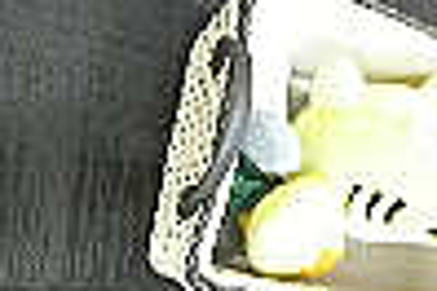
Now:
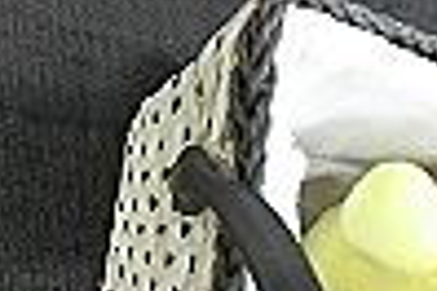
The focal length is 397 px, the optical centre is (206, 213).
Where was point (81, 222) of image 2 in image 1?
[164, 113]
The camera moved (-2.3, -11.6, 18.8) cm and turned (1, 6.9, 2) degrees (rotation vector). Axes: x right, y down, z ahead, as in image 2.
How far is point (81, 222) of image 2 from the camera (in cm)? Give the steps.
Match in image 1: (164, 113)
Lens distortion: small
With the camera's turn undone = (164, 113) rotated by (-1, -6.9, -2) degrees = (112, 121)
Shift in y = 121 - 222 = -101 px
Pixels from centre = 121 - 213 = -92 px
Depth = (focal length × move down - pixels from centre × move ahead) / shift = (397 × (-11.6) - (-92) × 18.8) / (-101) = (-4605.2 - (-1729.6)) / (-101) = -2875.6 / (-101) = 28.5 cm
